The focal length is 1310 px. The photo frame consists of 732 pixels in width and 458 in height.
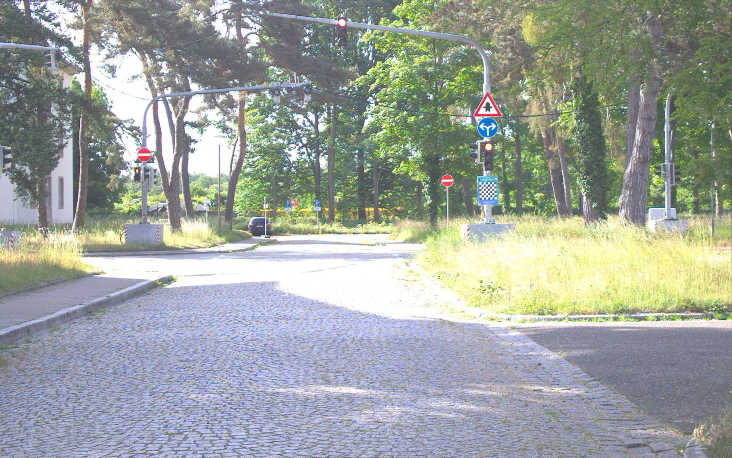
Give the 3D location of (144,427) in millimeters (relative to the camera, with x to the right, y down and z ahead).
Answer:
(-1552, 1429, 9255)

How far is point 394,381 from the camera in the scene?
38.0ft

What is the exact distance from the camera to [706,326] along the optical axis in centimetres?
1704

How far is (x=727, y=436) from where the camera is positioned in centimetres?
828

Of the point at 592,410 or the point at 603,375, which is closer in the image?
the point at 592,410

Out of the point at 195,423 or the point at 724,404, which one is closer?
the point at 195,423

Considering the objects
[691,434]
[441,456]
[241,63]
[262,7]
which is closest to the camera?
[441,456]

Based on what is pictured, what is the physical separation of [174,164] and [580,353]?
49.1 m

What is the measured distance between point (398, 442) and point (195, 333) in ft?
26.7

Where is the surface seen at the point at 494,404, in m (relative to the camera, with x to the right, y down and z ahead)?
(1.06, 1.44, 10.56)

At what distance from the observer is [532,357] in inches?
556

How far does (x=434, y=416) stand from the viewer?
9809 millimetres

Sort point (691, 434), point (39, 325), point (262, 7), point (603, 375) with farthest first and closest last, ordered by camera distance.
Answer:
point (262, 7) > point (39, 325) > point (603, 375) > point (691, 434)

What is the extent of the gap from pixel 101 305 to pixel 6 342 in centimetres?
573

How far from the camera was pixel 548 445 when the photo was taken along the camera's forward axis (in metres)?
8.77

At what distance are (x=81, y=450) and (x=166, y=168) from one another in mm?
47421

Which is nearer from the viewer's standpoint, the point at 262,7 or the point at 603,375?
the point at 603,375

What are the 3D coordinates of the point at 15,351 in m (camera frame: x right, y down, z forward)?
(-4.04, 1.46, 15.18)

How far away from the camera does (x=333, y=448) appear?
27.9 ft

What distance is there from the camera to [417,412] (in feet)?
32.8

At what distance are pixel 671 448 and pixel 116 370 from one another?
580cm

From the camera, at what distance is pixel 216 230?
62029 mm

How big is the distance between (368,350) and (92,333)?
4.33 meters
